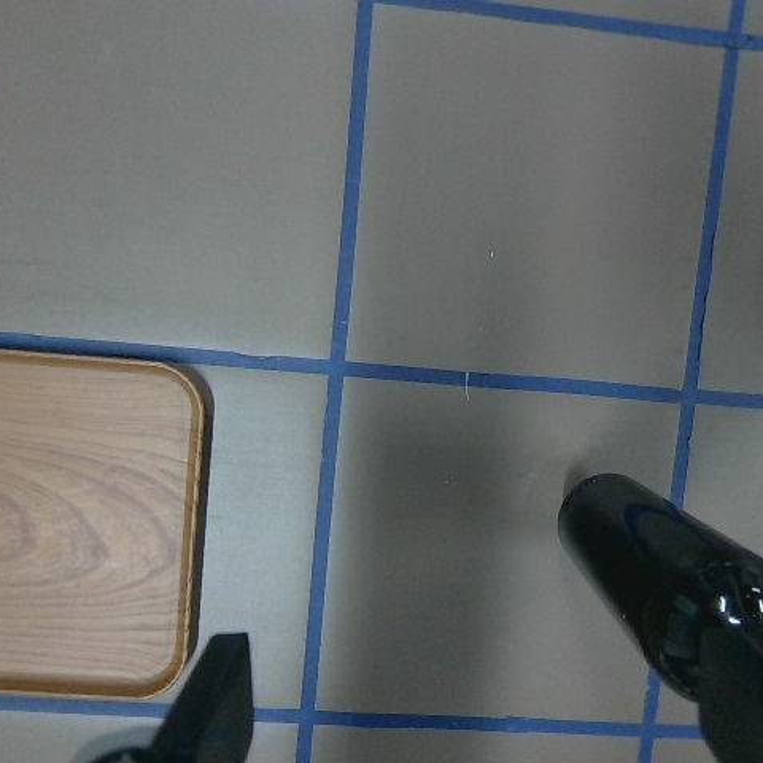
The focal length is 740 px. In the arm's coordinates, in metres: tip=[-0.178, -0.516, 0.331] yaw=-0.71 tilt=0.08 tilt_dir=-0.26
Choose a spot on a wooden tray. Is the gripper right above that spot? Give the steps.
Wooden tray: pixel (50, 468)
Going straight down, the gripper lands at: (395, 435)
Error right in the image: about -0.224 m
Error up in the image: about -0.016 m
Image right, in the arm's axes = (cos(yaw), sin(yaw)) = (cos(-0.71), sin(-0.71)) = (0.758, -0.652)
Image up, in the arm's axes = (-sin(yaw), cos(yaw)) = (0.652, 0.758)
Move = error right * image right + error up * image up = -0.224 * (0.758, -0.652) + (-0.016) * (0.652, 0.758) = (-0.180, 0.134) m
Target = tip + move = (-0.178, -0.516) + (-0.180, 0.134) = (-0.358, -0.382) m
Length of the move = sqrt((-0.180)^2 + 0.134^2) = 0.224 m
Lined up (within 0.02 m)? 0.224 >= 0.02, so no
